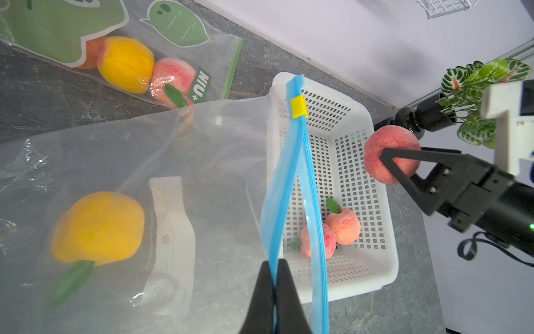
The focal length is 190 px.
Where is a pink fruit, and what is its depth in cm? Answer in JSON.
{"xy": [392, 136], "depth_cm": 22.3}
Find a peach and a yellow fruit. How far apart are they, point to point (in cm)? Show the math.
Peach: at (175, 73), depth ≈ 28.6 cm
Yellow fruit: at (125, 63), depth ≈ 26.0 cm
Difference across the image ≈ 5.7 cm
Depth difference = 28.6 − 26.0 = 2.6 cm
Straight-line distance = √(difference across the image² + depth difference²) = √(5.7² + 2.6²) = 6.3 cm
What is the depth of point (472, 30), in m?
0.503
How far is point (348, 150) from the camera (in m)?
0.452
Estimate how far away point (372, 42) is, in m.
0.543
